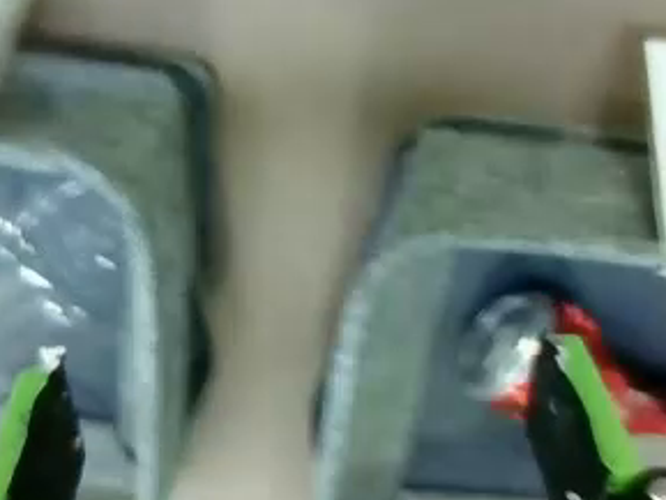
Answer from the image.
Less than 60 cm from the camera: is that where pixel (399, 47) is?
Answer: Yes.
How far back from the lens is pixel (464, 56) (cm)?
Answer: 31.7 cm or so.
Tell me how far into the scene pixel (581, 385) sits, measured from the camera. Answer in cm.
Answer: Pixel (581, 385) sits about 12.9 cm away.
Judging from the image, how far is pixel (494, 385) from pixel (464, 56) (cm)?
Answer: I get 13.1 cm.
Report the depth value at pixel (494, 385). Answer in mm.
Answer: It's about 334 mm away.
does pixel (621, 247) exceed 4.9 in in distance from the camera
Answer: Yes.
